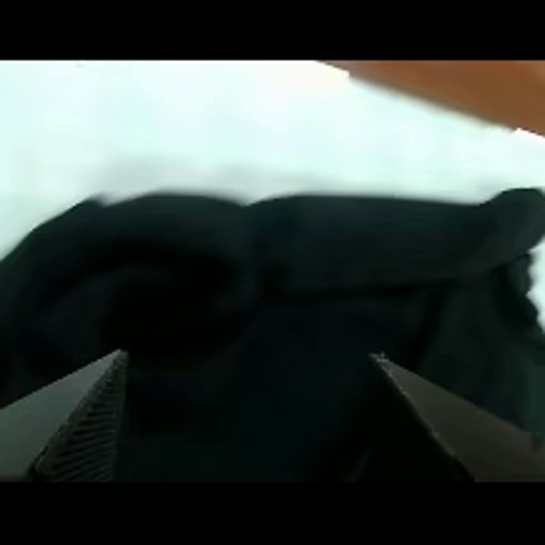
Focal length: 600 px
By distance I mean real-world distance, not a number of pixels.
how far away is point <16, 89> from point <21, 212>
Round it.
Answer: 3 inches
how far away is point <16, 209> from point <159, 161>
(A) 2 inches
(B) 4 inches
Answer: B
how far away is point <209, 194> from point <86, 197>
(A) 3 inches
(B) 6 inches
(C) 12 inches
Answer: A
